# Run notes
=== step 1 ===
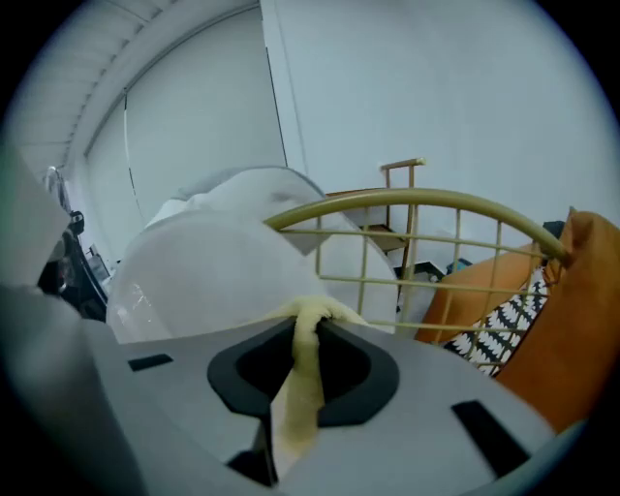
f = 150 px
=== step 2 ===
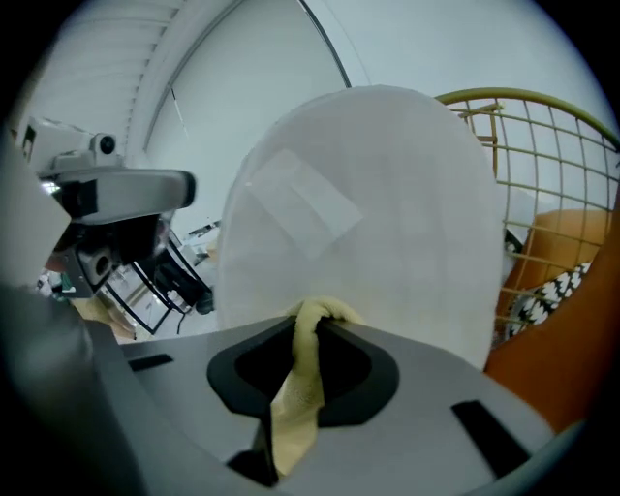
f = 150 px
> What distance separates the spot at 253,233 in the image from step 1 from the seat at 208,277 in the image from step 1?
approximately 5.6 cm
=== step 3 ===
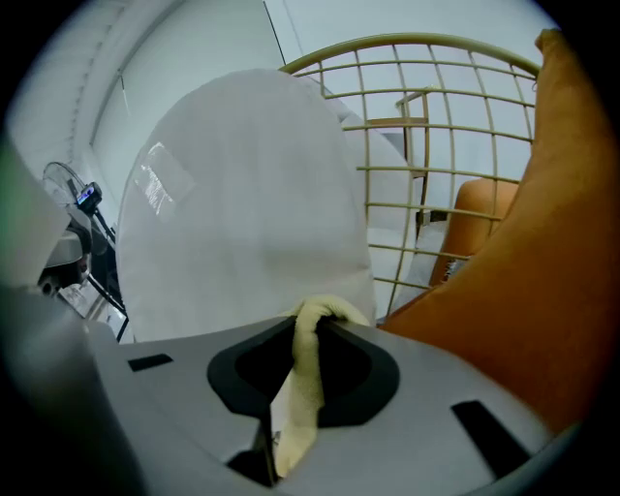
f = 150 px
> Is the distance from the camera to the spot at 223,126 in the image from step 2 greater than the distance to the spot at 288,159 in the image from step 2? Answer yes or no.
yes
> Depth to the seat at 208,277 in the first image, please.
approximately 11.2 cm
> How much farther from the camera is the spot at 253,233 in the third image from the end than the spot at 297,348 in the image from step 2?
2.4 cm
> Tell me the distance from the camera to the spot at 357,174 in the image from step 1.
approximately 79.1 cm
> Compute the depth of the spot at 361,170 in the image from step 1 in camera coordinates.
approximately 77.9 cm
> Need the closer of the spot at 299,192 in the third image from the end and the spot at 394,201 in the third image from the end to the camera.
the spot at 394,201 in the third image from the end
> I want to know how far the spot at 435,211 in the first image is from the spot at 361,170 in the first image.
approximately 59.5 cm
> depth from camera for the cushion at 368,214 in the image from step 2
approximately 11.8 cm
